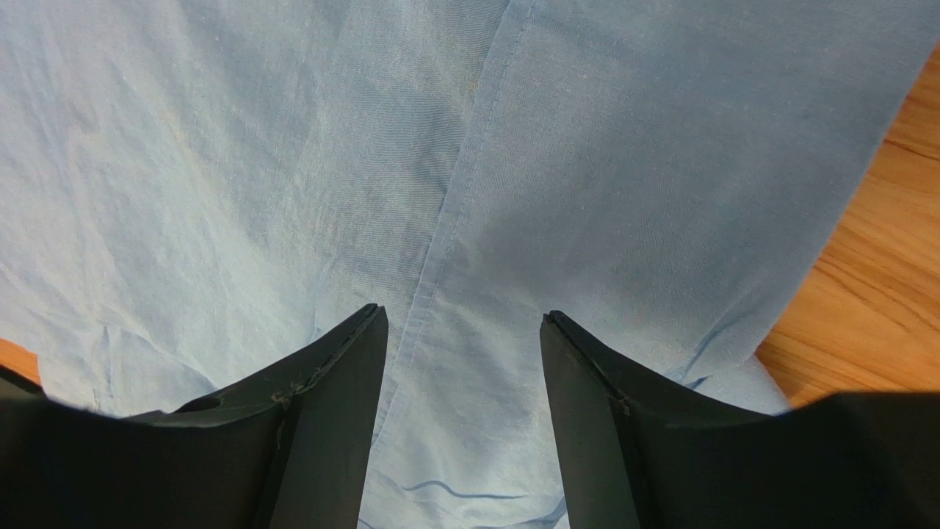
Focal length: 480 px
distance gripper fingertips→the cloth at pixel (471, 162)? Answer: 2.1 inches, roughly.
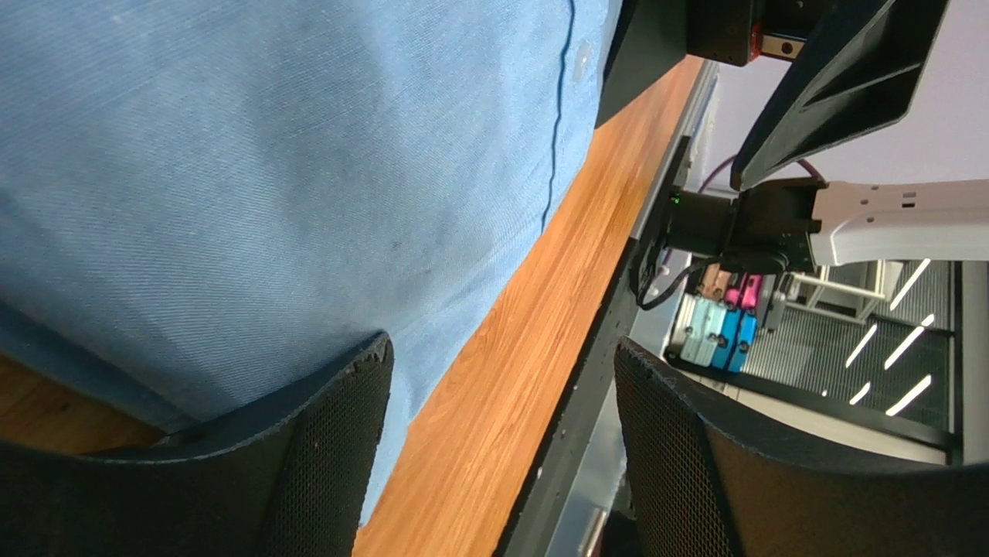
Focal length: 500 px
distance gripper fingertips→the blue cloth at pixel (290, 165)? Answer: 3.1 inches, roughly.
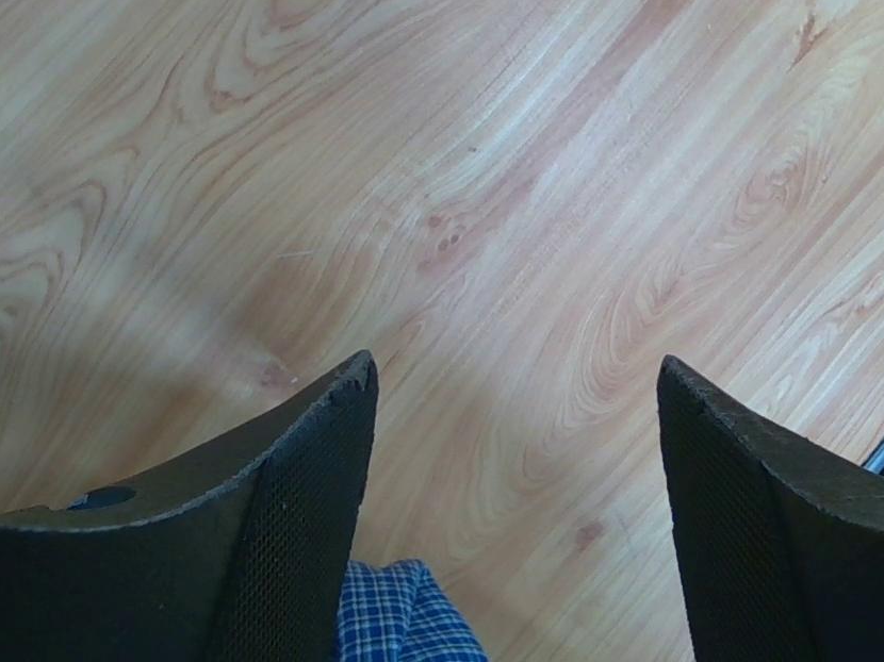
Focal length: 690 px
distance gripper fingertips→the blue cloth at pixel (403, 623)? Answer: 4.3 inches, roughly.
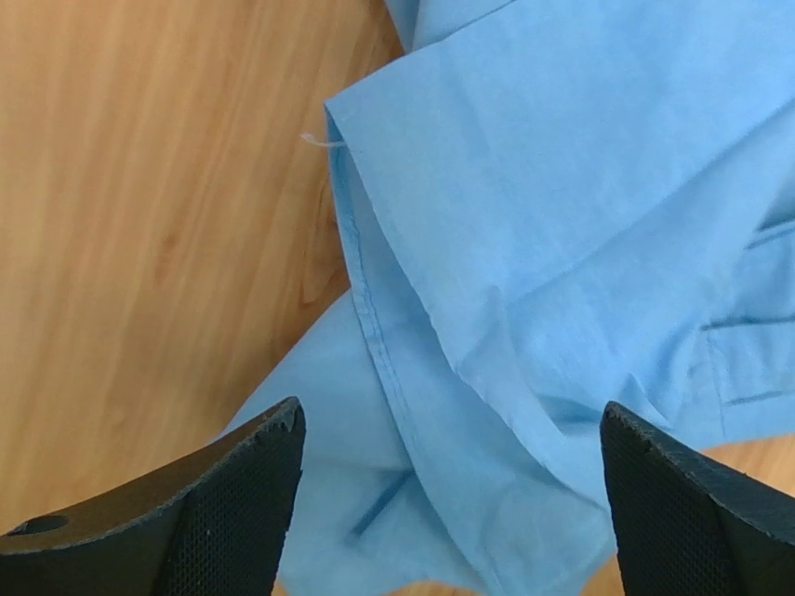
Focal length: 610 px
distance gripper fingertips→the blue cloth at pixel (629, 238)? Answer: 5.5 inches, roughly.
